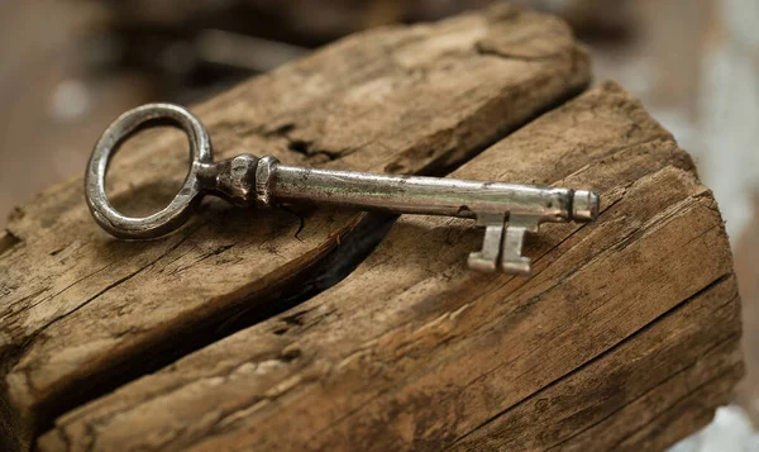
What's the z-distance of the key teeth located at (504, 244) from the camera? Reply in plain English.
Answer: Depth: 18 cm.
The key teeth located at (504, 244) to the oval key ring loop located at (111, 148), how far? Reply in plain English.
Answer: About 7 cm, straight-line.
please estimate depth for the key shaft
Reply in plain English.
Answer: It's about 19 cm away.
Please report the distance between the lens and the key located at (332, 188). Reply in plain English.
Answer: It's 19 cm away.
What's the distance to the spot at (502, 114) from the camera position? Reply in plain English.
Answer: Its depth is about 22 cm.
